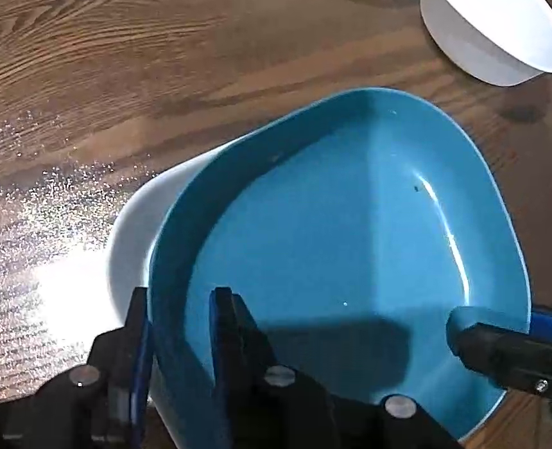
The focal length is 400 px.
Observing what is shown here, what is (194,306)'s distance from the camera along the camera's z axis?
0.127 metres

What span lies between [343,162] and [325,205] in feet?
0.061

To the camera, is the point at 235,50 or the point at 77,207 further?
the point at 235,50

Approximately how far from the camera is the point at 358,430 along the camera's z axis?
0.232 feet

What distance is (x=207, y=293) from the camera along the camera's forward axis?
0.422 ft

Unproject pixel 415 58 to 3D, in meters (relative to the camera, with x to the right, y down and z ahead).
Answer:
(0.090, -0.098, 0.216)

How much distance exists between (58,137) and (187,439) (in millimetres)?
147

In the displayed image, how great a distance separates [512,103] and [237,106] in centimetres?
18.6

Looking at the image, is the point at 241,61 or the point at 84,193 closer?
the point at 84,193

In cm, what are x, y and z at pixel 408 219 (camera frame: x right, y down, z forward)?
(5.3, -0.1, 15.0)

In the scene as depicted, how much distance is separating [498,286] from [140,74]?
0.192 m

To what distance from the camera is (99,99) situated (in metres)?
0.174

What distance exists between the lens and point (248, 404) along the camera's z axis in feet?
0.249

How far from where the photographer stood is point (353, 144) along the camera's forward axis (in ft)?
0.490

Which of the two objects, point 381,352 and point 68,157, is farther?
point 68,157

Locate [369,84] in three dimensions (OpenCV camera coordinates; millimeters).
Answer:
(54, -74, 202)

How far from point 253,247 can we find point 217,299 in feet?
0.097

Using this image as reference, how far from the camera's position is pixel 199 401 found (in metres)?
0.115

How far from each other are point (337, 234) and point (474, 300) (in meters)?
0.065

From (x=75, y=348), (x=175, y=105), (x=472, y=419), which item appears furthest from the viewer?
(x=175, y=105)

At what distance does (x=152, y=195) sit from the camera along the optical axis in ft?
0.435

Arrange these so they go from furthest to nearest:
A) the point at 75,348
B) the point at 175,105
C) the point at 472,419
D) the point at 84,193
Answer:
the point at 175,105 > the point at 84,193 > the point at 75,348 > the point at 472,419

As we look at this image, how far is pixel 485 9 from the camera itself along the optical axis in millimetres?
231
